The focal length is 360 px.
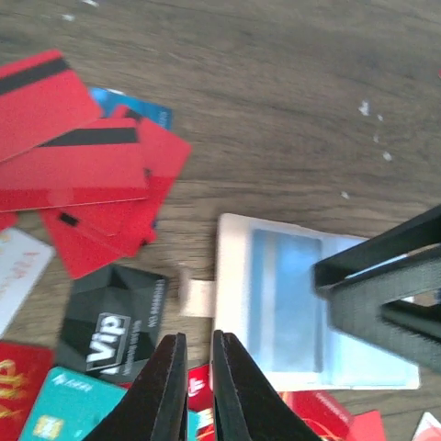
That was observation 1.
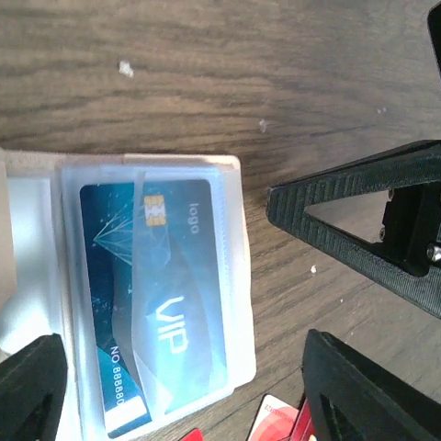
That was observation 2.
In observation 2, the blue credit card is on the left.
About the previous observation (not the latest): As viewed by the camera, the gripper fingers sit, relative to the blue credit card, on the right.
